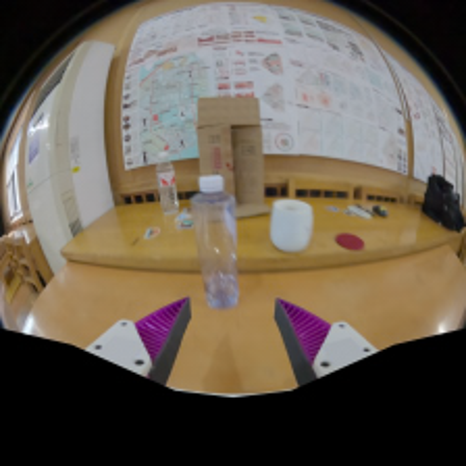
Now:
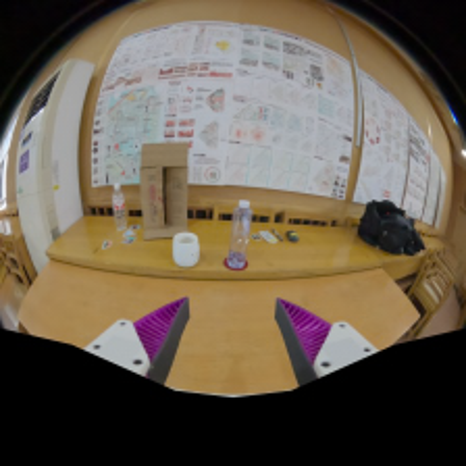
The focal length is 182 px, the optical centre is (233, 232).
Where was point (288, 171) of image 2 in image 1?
[360, 141]
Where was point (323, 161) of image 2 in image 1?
[386, 132]
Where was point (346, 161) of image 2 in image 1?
[403, 134]
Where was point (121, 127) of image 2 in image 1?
[160, 96]
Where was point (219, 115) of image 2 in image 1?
[280, 78]
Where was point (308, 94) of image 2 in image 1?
[357, 66]
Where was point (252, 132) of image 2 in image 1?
[319, 96]
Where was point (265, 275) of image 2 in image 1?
[381, 254]
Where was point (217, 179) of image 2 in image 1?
[290, 148]
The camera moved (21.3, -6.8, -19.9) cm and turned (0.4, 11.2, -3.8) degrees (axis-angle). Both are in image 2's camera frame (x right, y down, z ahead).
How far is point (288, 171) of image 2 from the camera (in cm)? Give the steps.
In image 1: (360, 141)
Lens distortion: too large to triangulate
Depth by eye ≈ 97.1 cm
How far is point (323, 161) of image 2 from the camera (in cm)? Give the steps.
In image 1: (386, 132)
Lens distortion: too large to triangulate
Depth by eye ≈ 95.4 cm
